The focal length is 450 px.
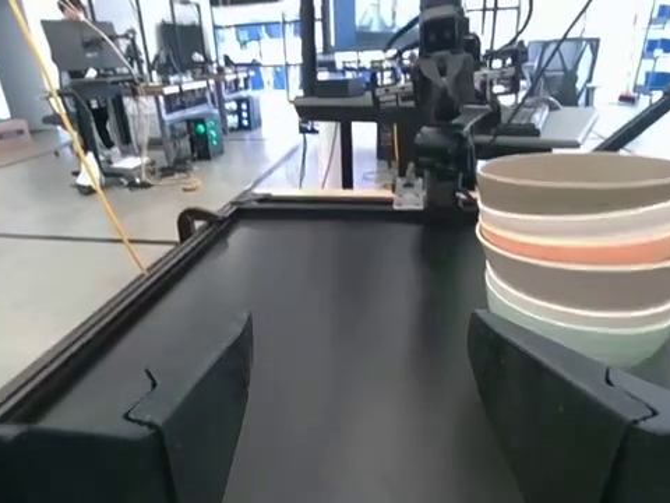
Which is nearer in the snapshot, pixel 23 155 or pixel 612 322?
pixel 612 322

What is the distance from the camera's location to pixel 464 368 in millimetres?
416

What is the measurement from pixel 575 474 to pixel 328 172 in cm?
168.3

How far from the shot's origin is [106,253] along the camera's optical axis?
2.69 meters

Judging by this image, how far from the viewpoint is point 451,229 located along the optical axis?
2.364 ft

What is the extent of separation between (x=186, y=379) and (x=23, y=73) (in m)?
7.02

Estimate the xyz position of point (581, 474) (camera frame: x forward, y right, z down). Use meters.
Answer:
(0.069, 0.037, 0.034)

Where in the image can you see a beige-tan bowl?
[586, 182]

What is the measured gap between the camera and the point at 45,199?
377.3 cm

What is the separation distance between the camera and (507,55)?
561mm

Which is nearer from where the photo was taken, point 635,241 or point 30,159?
point 635,241

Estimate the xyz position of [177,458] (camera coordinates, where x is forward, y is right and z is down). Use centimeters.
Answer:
(6.3, -2.2, 2.9)

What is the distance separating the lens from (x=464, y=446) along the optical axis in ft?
1.10

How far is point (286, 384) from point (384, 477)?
0.12 metres

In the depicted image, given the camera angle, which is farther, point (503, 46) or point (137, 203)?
point (137, 203)

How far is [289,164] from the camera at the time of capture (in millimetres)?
4254

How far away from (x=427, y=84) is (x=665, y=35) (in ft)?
15.76

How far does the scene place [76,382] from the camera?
41.5 cm
